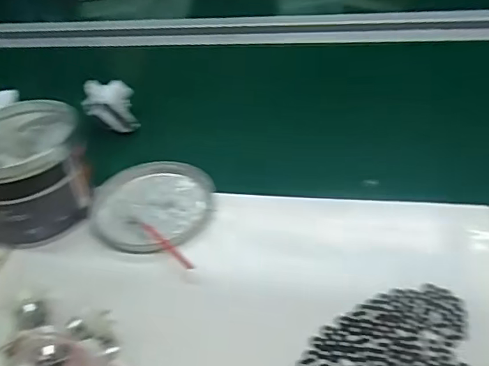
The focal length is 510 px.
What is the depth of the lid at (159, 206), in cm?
55.3
